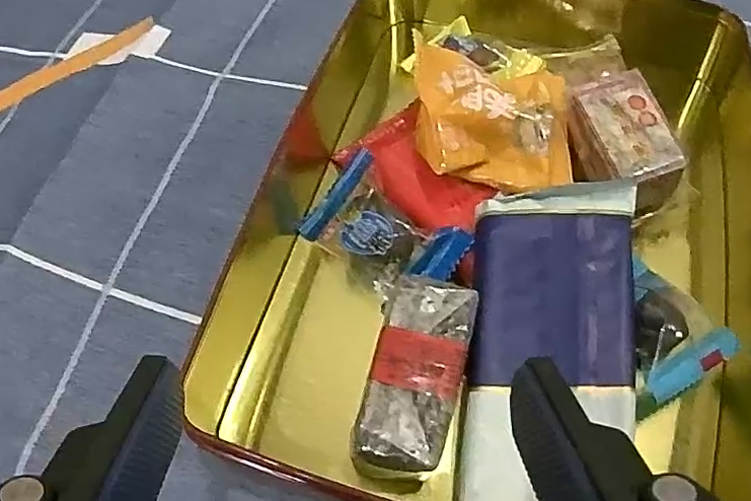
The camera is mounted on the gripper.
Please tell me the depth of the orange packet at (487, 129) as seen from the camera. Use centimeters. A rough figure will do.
The depth is 23 cm.

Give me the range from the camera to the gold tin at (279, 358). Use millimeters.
About 223 mm.

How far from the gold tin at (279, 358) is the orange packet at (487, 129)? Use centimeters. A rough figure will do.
About 11 cm, straight-line.

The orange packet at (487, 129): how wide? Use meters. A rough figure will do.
Roughly 0.04 m.

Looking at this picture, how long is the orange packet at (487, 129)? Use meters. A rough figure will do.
It measures roughly 0.06 m.

